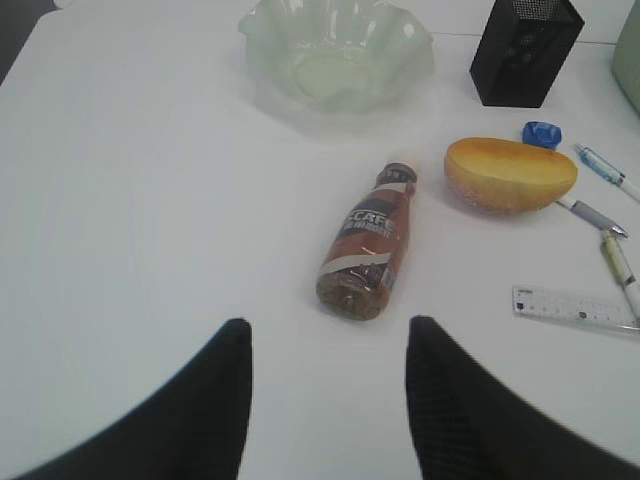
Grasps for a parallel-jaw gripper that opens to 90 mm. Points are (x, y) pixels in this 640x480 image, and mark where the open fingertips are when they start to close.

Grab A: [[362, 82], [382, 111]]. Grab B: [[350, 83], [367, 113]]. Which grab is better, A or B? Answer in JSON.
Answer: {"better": "B", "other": "slips"}

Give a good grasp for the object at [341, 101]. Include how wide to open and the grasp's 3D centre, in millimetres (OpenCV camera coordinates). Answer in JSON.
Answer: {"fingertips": [[314, 105], [386, 97]], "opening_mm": 86, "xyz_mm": [35, -138, 558]}

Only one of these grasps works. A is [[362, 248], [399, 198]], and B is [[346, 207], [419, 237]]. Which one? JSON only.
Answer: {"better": "B", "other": "too_narrow"}

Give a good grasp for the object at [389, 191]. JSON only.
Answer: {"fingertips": [[329, 234], [413, 258]]}

